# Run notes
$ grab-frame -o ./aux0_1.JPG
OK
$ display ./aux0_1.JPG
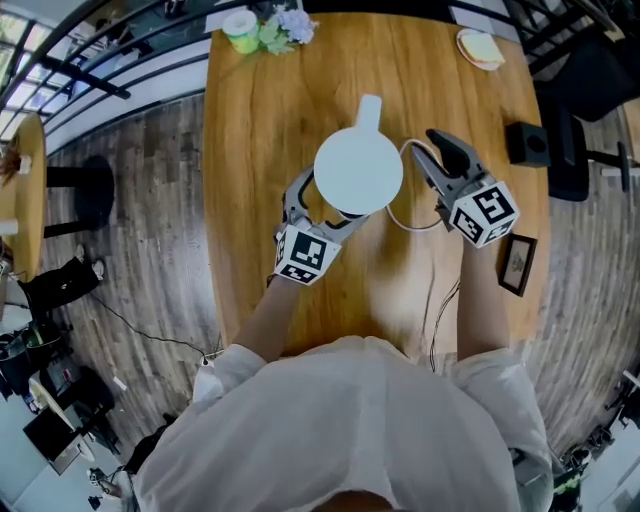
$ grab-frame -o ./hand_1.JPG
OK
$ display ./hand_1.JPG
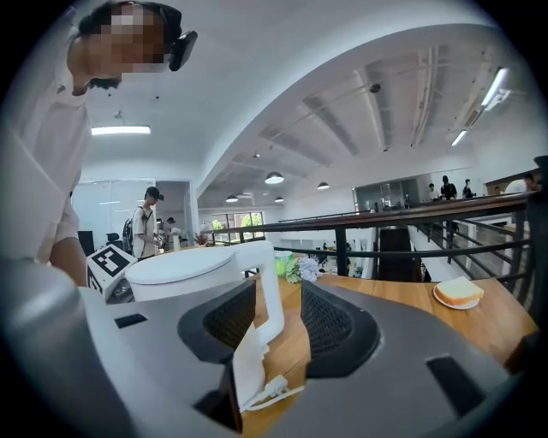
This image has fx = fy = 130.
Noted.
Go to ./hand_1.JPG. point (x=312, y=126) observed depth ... 321 cm
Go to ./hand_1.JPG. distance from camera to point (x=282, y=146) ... 391 cm
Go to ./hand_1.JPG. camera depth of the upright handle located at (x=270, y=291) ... 19 cm
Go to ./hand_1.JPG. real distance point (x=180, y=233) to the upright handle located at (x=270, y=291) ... 191 cm
